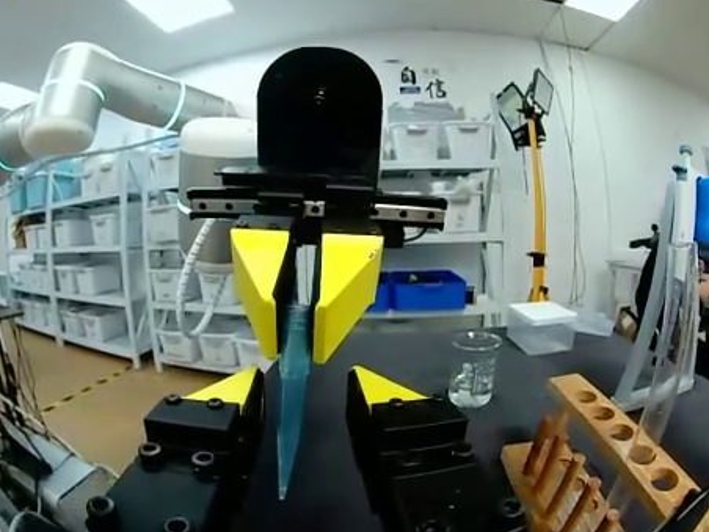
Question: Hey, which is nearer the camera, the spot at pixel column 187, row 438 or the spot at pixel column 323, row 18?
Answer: the spot at pixel column 187, row 438

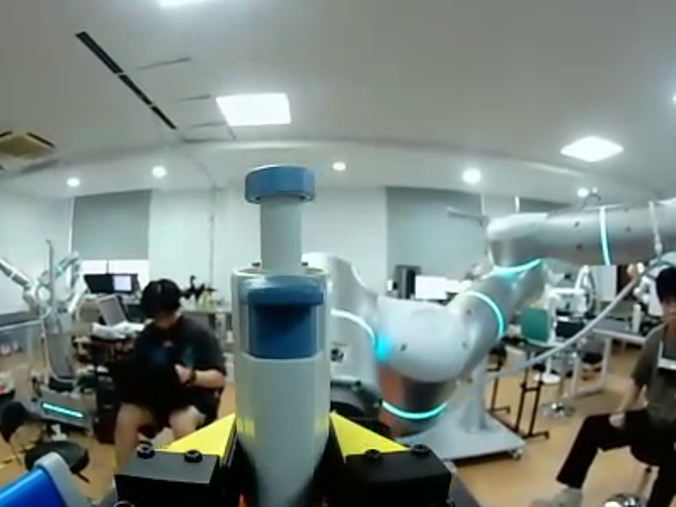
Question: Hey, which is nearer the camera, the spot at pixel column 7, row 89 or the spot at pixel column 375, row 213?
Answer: the spot at pixel column 7, row 89

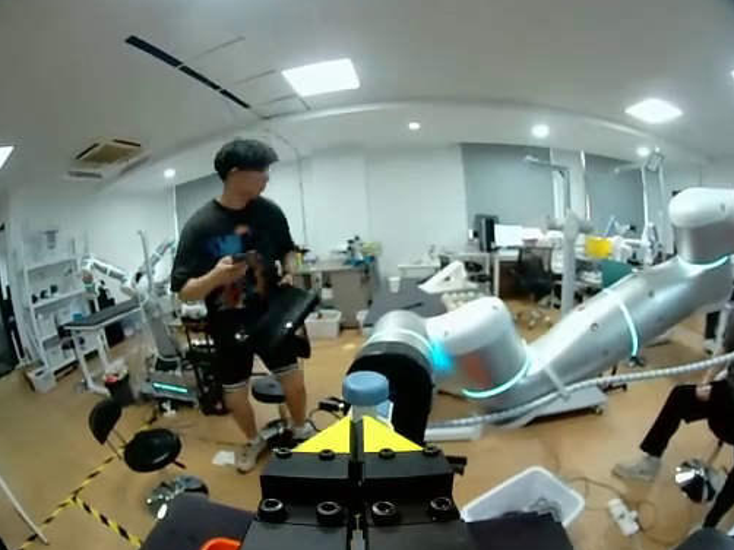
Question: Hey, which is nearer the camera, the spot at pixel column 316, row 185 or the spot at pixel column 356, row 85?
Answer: the spot at pixel column 356, row 85

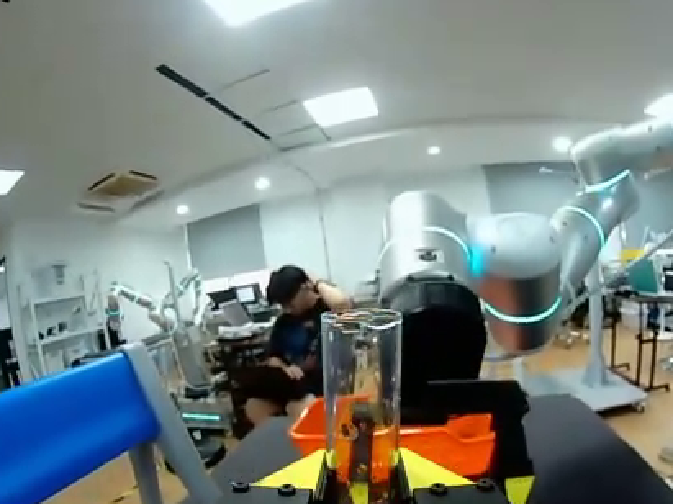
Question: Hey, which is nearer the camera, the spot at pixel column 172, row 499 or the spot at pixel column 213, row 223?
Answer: the spot at pixel column 172, row 499

